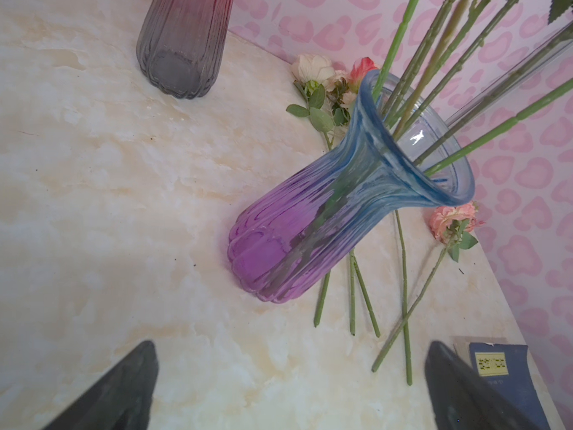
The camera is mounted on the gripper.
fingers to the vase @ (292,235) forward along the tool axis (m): 0.14
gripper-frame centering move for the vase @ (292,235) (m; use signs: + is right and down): (0.01, 0.05)
